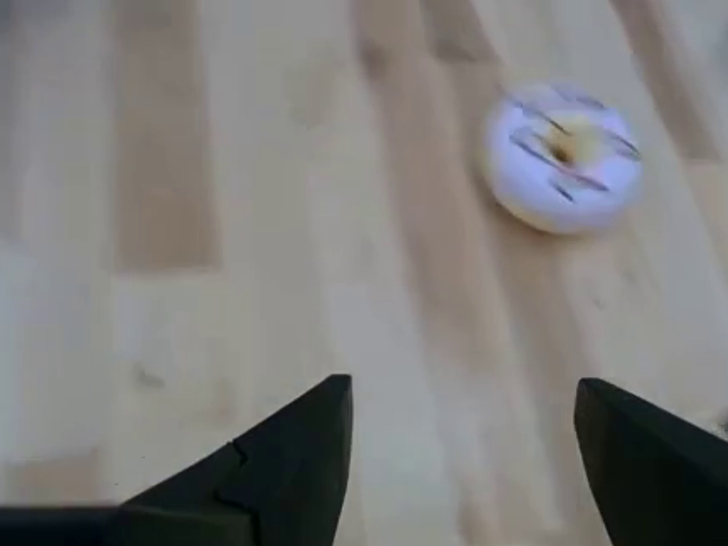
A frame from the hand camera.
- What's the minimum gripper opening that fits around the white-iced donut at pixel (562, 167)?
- Probably around 3.2 inches.
